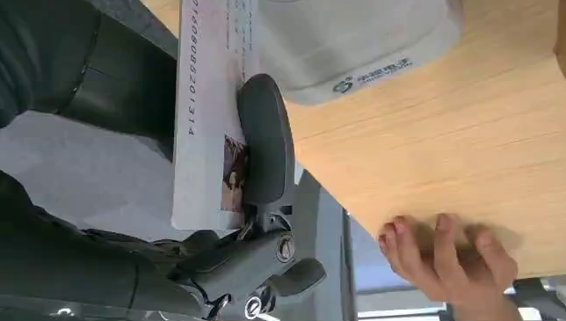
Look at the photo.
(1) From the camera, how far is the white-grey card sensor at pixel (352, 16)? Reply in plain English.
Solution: In this image, the depth of the white-grey card sensor at pixel (352, 16) is roughly 148 mm.
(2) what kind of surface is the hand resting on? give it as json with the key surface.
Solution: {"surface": "light wood-look tabletop"}
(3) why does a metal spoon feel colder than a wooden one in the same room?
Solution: metal conducts heat away from your hand faster than wood does.
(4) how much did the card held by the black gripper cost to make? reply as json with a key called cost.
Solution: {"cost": "can't tell from the photo"}
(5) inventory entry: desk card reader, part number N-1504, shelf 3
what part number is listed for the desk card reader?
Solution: the part number listed is N-1504.
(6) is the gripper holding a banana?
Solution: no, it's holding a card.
